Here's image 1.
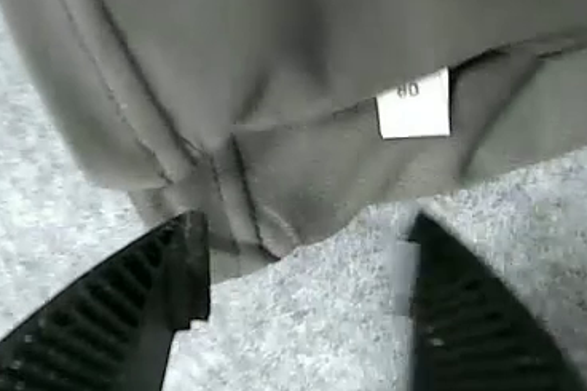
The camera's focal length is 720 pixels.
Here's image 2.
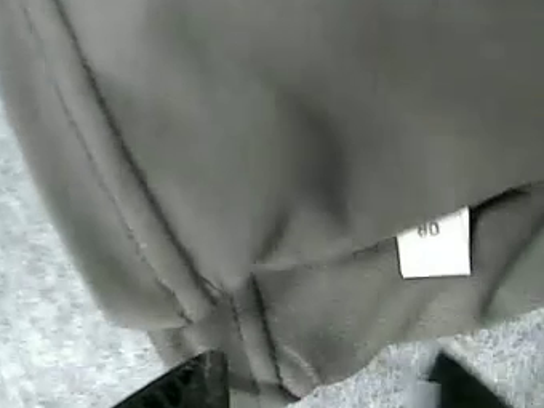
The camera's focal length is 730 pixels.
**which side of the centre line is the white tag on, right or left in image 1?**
Right

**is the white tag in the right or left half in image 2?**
Right

